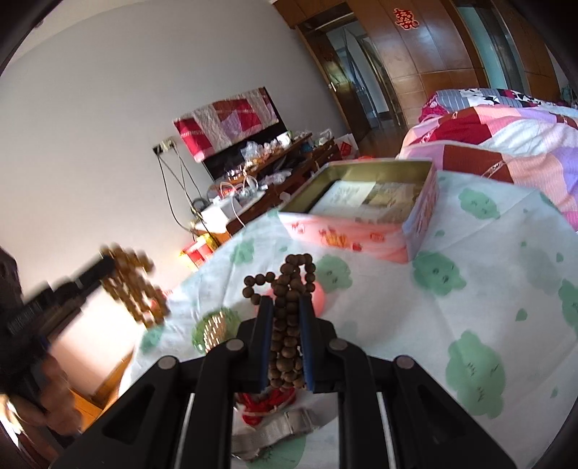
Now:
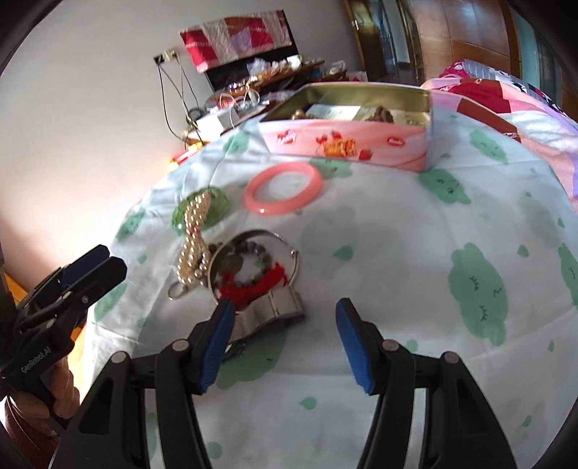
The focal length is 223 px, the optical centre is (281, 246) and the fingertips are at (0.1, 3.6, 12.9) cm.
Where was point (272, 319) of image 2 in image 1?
[288, 434]
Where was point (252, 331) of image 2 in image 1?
[274, 441]
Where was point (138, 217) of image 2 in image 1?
[158, 330]
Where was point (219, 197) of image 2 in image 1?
[233, 320]
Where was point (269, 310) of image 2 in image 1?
[286, 427]
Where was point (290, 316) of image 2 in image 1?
[306, 431]
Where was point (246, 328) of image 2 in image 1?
[269, 438]
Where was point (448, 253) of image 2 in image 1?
[445, 348]
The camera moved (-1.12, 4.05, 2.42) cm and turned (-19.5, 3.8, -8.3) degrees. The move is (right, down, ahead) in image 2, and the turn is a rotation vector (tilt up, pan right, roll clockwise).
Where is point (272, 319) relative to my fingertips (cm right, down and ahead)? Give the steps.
Match in image 1: (288, 434)
Lens distortion: too large to triangulate
Estimated depth ≈ 11.9 cm
Right of the camera ≈ -0.5 cm
Down from the camera ≈ 4.1 cm
Offset = (right, down, depth) - fingertips = (-0.5, 4.1, 11.9) - (0.1, 3.6, 12.9) = (-0.6, 0.5, -1.0) cm
Is that point where the fingertips would close? yes
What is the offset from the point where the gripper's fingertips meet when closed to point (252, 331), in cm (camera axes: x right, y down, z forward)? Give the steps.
Match in image 1: (274, 441)
Lens distortion: too large to triangulate
Estimated depth ≈ 12.2 cm
Right of the camera ≈ -1.7 cm
Down from the camera ≈ 5.0 cm
Offset = (right, down, depth) - fingertips = (-1.7, 5.0, 12.2) - (0.1, 3.6, 12.9) = (-1.8, 1.4, -0.7) cm
Is that point where the fingertips would close? maybe
